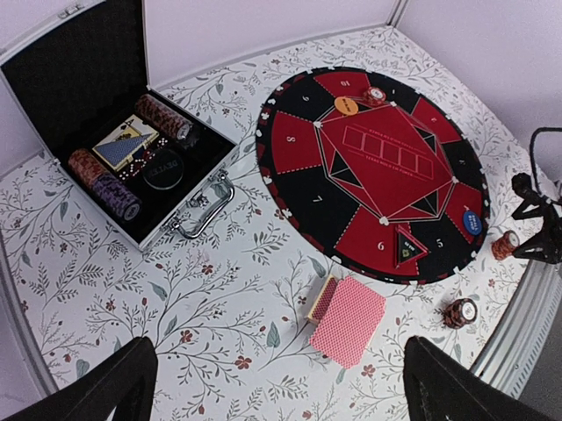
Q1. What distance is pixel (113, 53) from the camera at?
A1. Roughly 0.33 m from the viewpoint.

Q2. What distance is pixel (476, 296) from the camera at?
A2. Roughly 0.41 m from the viewpoint.

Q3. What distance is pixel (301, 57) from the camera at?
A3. Roughly 0.61 m from the viewpoint.

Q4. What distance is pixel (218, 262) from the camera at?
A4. Roughly 0.38 m from the viewpoint.

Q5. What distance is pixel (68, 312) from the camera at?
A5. Roughly 0.31 m from the viewpoint.

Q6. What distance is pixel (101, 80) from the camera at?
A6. Roughly 0.34 m from the viewpoint.

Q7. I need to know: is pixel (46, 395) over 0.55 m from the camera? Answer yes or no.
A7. no

